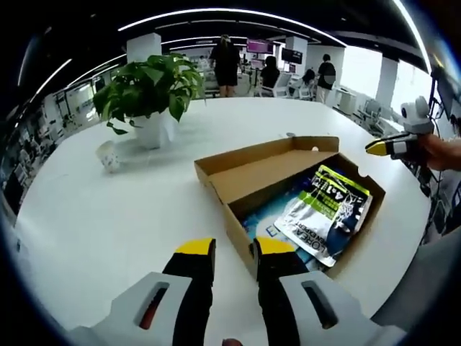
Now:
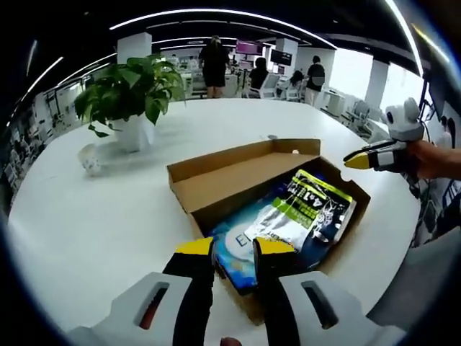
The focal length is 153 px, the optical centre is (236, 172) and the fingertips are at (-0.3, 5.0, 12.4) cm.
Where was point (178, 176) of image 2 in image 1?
[209, 170]
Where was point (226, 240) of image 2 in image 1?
[257, 231]
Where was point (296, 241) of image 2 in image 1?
[322, 230]
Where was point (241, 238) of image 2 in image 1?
[271, 229]
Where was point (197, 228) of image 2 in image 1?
[233, 219]
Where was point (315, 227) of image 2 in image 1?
[338, 218]
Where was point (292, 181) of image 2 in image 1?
[315, 175]
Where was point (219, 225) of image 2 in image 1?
[249, 218]
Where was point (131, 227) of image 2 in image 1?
[155, 222]
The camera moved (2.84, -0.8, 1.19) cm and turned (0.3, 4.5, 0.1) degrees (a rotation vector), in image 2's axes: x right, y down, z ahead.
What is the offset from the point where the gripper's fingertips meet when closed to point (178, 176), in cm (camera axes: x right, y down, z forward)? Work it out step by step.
In image 1: (209, 170)
Lens distortion: too large to triangulate
Depth: about 30.5 cm
Right of the camera: about -12.0 cm
Down from the camera: about 0.8 cm
Offset = (right, down, depth) - fingertips = (-12.0, 0.8, 30.5) - (-0.3, 5.0, 12.4) = (-11.7, -4.2, 18.1) cm
Would the fingertips close on that exact spot? no
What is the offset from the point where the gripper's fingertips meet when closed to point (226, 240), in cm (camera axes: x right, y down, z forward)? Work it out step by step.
In image 1: (257, 231)
Lens distortion: too large to triangulate
Depth: about 20.8 cm
Right of the camera: about -1.4 cm
Down from the camera: about 10.0 cm
Offset = (right, down, depth) - fingertips = (-1.4, 10.0, 20.8) - (-0.3, 5.0, 12.4) = (-1.1, 5.0, 8.4) cm
Would the fingertips close on that exact spot? no
